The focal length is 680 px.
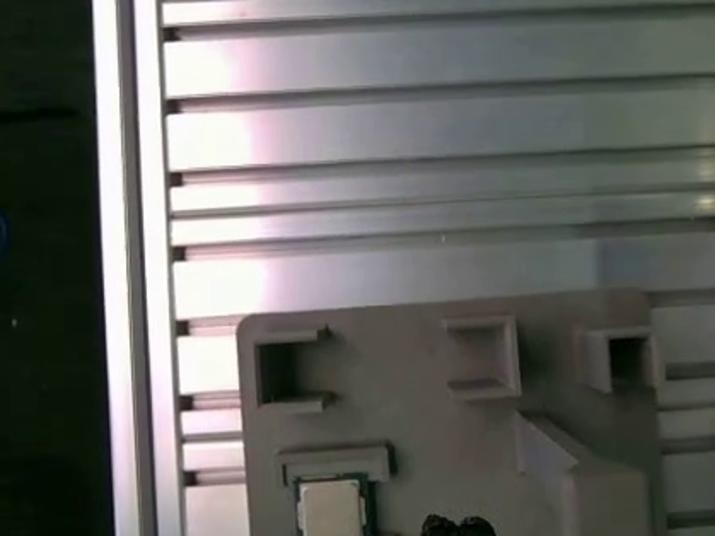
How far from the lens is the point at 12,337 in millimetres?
1262

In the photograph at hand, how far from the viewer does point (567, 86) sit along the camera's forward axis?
0.364m

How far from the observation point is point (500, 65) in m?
0.366

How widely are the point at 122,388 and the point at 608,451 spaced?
0.260 m

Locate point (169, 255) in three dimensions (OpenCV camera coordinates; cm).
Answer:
(-10.0, -0.7, 37.4)

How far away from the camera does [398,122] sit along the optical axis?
1.209 ft

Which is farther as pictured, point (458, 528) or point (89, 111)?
point (89, 111)

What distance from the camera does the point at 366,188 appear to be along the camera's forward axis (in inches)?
14.48

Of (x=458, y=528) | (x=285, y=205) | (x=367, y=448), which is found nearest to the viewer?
(x=458, y=528)

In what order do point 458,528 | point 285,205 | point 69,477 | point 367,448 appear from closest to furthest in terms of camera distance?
1. point 458,528
2. point 367,448
3. point 285,205
4. point 69,477

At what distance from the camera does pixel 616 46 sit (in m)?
0.362

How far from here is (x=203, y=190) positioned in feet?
1.228

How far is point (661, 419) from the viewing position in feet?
1.145

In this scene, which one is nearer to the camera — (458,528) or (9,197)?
(458,528)

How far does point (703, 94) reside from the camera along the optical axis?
35.7 centimetres

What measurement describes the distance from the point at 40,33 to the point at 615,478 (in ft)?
4.471

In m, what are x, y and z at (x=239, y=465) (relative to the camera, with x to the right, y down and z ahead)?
(-0.062, 0.105, 0.363)

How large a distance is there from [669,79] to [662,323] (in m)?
0.135

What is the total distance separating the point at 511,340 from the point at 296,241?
13.0 cm

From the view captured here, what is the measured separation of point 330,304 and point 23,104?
114.3cm

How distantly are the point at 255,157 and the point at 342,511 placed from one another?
191 millimetres

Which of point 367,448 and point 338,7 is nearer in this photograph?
point 367,448

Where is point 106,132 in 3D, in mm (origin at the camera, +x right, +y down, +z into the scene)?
(-135, -73, 379)
